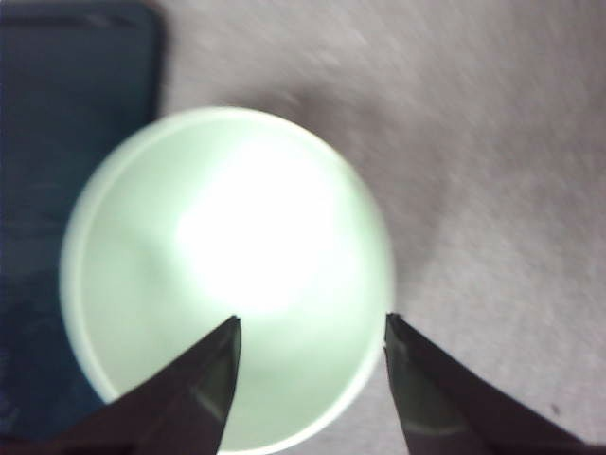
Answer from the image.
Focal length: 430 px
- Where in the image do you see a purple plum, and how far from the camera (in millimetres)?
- I can't spot any purple plum.
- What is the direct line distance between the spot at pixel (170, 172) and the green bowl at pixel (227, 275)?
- 63 mm
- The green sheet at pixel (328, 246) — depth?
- I'd need a view that shows the green sheet, and this one doesn't.
